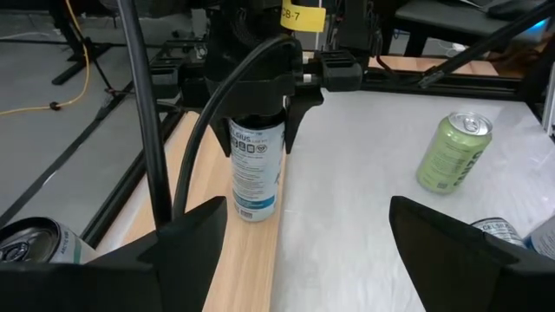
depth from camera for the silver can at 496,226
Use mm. 339 millimeters
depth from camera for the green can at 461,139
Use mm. 364 millimeters
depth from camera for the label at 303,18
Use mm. 183 millimeters
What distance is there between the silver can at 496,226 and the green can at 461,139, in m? 0.114 meters
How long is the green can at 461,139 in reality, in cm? 12.8 centimeters
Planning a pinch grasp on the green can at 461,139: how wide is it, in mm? 65 millimeters
